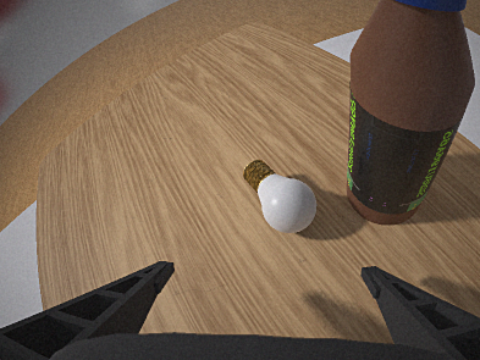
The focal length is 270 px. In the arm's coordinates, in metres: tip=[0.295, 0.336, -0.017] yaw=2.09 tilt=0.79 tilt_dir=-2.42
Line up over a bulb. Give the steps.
Bulb: pixel (281, 198)
Going straight down, the gripper lands at: (281, 288)
Gap right in the picture: about 0.004 m
Gap up in the picture: about 0.040 m
Picture right, in the arm's axes = (cos(yaw), sin(yaw)) = (cos(2.09), sin(2.09)) = (-0.496, 0.868)
Picture up, in the arm's axes = (-sin(yaw), cos(yaw)) = (-0.868, -0.496)
Move = gap right * picture right + gap up * picture up = 0.004 * (-0.496, 0.868) + 0.040 * (-0.868, -0.496) = (-0.037, -0.016) m
Goal = tip + move = (0.295, 0.336) + (-0.037, -0.016) = (0.258, 0.320) m
Length of the move = sqrt((-0.037)^2 + (-0.016)^2) = 0.040 m
Lined up already (within 0.02 m)? 0.040 >= 0.02, so no
